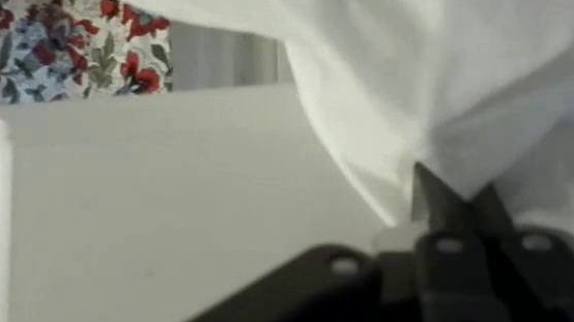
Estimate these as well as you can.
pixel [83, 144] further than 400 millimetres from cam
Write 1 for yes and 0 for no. 0
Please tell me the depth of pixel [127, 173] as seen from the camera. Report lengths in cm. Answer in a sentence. Pixel [127, 173] lies at roughly 21 centimetres from the camera.
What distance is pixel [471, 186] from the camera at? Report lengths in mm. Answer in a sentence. The depth of pixel [471, 186] is 150 millimetres.
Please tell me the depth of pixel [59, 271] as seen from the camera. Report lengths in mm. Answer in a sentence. The camera sees pixel [59, 271] at a depth of 207 millimetres.
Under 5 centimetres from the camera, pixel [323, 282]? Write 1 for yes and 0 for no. 0
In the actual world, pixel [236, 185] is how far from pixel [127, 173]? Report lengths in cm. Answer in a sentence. Going straight from pixel [236, 185] to pixel [127, 173] covers 3 centimetres.
